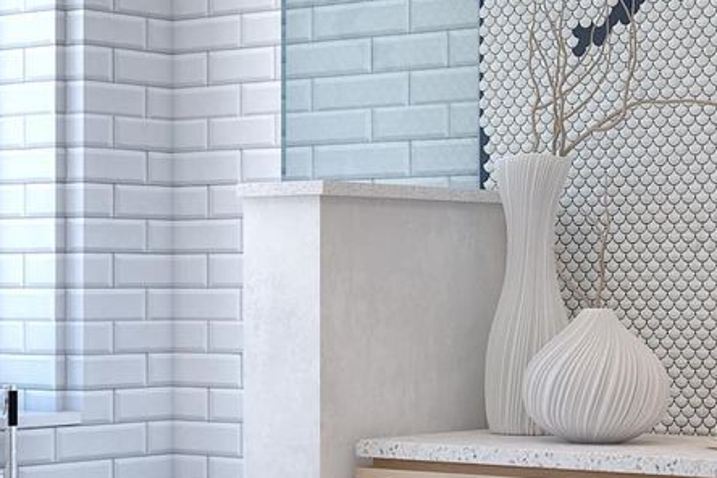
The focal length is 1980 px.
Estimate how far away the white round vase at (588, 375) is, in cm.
397.9
